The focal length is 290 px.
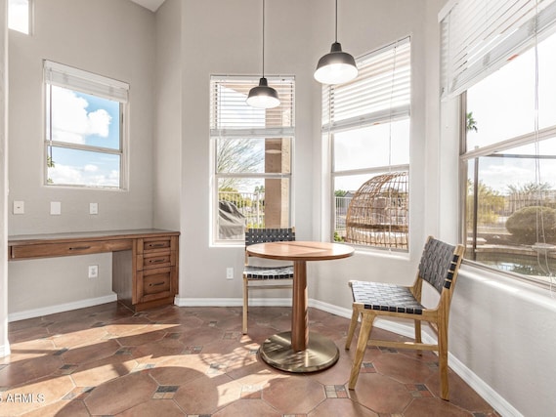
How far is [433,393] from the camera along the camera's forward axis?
1718 mm

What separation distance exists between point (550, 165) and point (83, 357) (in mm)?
3162

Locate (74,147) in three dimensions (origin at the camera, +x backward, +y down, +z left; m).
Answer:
(-3.25, -0.66, 2.20)

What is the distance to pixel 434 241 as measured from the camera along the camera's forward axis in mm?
2058

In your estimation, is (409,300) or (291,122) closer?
(409,300)

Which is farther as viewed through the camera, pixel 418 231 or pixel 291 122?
pixel 291 122

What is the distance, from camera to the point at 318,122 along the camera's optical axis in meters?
3.18

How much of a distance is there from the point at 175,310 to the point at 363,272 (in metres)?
1.99

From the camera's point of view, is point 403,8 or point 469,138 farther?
point 403,8

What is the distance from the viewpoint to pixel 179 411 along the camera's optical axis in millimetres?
1593

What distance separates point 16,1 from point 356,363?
14.3 ft

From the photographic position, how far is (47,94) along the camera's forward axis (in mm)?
3051

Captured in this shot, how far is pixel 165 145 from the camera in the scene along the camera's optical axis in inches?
140

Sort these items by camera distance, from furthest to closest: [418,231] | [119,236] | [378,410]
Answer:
[119,236] > [418,231] > [378,410]

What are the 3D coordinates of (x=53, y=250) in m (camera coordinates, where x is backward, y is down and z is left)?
(-2.62, 0.37, 1.95)

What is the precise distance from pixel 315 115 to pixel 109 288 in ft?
10.1

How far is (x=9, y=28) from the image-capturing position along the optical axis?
2.81 metres

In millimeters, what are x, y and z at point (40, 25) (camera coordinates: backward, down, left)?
(-2971, -1804, 2339)

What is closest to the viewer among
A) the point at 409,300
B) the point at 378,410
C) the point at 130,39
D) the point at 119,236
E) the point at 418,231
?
the point at 378,410

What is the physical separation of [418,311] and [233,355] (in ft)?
4.43

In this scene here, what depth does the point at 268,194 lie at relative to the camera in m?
3.38

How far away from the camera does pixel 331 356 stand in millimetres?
2093

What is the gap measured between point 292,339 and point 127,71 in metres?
3.51
